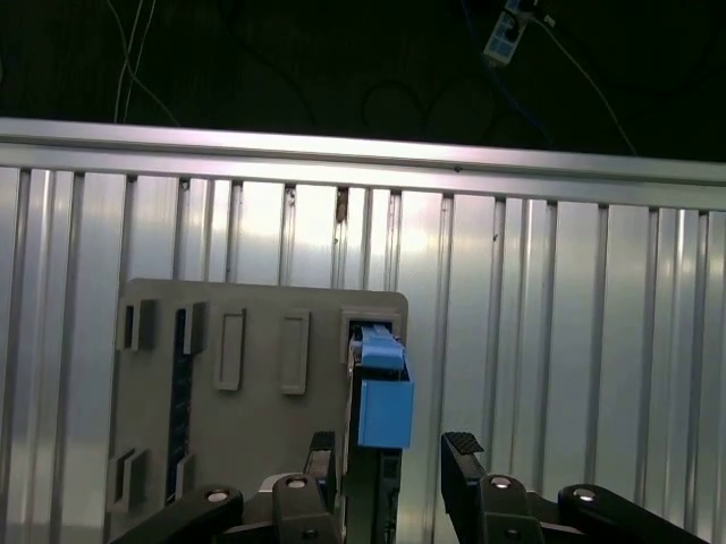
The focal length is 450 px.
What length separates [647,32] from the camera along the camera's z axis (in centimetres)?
119.3

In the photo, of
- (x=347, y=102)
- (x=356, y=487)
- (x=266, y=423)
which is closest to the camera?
(x=356, y=487)

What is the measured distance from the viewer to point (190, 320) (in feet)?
0.999

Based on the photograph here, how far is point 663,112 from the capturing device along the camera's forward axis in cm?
119.3

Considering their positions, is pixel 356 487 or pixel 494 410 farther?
pixel 494 410

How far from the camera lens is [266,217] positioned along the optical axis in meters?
0.339

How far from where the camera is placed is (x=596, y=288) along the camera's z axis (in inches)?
13.47

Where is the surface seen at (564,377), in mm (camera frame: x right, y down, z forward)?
(155, 77, 340)

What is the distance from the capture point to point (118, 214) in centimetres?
33.7

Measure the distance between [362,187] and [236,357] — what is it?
6.11 inches

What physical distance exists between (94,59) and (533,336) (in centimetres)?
134.9

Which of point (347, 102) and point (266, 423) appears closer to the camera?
point (266, 423)

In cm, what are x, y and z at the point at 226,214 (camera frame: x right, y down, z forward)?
(-10.1, -4.7, 33.8)

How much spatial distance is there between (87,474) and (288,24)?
1.183 meters

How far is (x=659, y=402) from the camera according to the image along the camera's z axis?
0.340 meters

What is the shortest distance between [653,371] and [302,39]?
3.814ft

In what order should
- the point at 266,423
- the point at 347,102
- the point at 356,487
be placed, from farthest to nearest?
the point at 347,102, the point at 266,423, the point at 356,487

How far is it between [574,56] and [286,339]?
1.241 m

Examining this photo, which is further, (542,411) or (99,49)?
(99,49)

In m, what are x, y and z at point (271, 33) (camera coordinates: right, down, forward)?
(-0.235, -0.648, 1.187)

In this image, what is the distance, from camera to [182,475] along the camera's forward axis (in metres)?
0.303

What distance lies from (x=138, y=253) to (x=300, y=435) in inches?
7.14

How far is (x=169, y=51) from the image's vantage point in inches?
46.78
